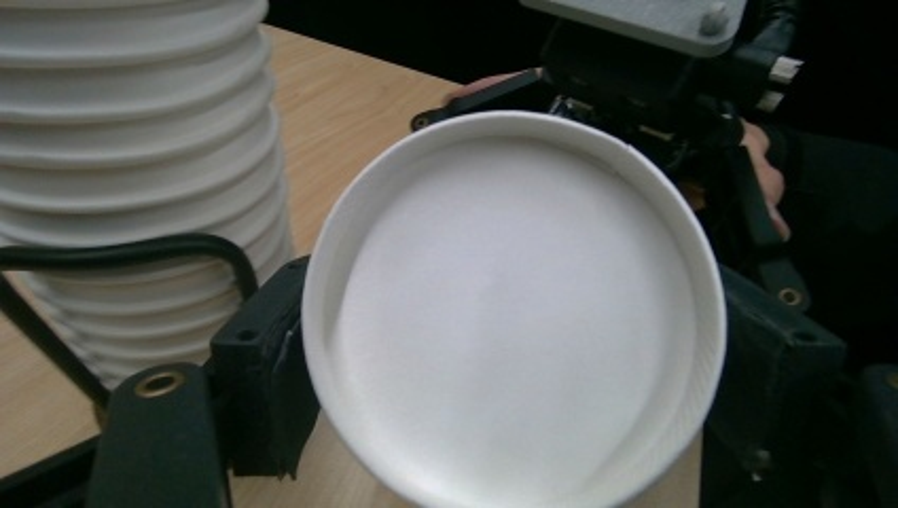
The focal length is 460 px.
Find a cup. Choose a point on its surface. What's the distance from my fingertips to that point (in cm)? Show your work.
Where the fingertips would meet: pixel (488, 284), depth ≈ 11.4 cm
Cup: pixel (519, 318), depth ≈ 7.2 cm
Forward = object depth - fingertip depth = 7.2 - 11.4 = -4.2 cm
Right of the fingertips ≈ 0.1 cm
Down from the fingertips ≈ 0.3 cm
Straight-line distance = √(forward² + right² + down²) = √((-4.2)² + 0.1² + 0.3²) = 4.2 cm
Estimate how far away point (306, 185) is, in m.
0.364
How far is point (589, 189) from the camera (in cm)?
7.2
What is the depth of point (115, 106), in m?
0.105
